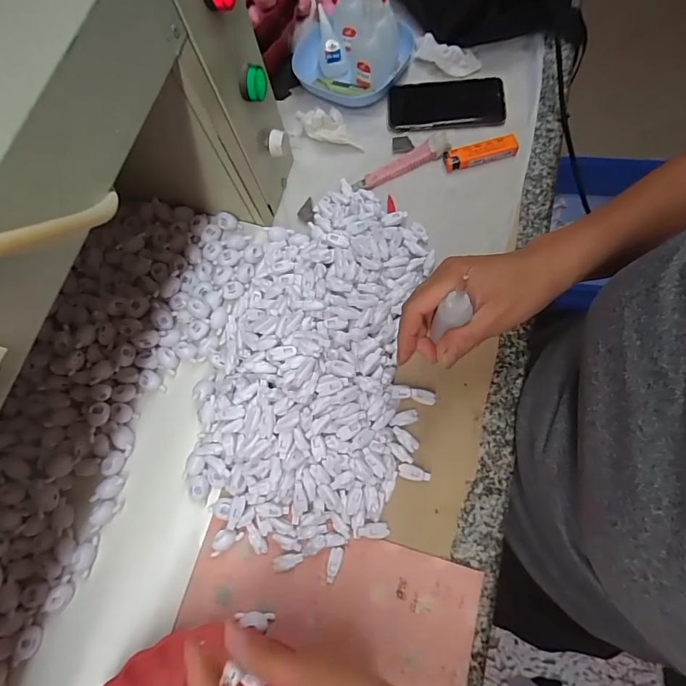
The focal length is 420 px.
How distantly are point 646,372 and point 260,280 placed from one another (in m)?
0.341

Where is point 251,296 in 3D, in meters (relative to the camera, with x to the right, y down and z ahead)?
(-0.097, -0.049, 0.443)

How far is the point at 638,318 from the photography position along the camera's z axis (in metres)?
0.257

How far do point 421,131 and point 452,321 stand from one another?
0.311 m

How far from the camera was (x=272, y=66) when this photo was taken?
51.1cm

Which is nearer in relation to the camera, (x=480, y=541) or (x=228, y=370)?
(x=480, y=541)

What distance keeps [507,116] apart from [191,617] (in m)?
0.610

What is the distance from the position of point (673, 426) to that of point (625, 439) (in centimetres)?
2.5

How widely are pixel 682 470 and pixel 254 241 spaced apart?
405 mm

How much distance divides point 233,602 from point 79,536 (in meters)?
0.157

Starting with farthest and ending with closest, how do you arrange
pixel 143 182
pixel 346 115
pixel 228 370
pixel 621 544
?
pixel 346 115, pixel 143 182, pixel 228 370, pixel 621 544

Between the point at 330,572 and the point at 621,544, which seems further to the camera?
the point at 330,572

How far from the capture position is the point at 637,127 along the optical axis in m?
1.058

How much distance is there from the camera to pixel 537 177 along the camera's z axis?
46.5 centimetres

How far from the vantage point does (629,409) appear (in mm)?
245

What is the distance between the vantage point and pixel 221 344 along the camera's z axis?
0.427m

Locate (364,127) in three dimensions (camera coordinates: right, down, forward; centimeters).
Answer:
(2.6, -26.4, 51.0)

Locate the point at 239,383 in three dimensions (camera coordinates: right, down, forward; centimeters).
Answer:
(-10.0, 3.9, 40.4)

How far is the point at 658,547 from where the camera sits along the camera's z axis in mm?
213

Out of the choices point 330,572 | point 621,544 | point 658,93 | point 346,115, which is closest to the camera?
point 621,544

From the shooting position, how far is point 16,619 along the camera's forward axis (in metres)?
0.363

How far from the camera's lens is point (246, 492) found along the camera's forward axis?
1.277 ft

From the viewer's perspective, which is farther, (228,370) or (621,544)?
(228,370)
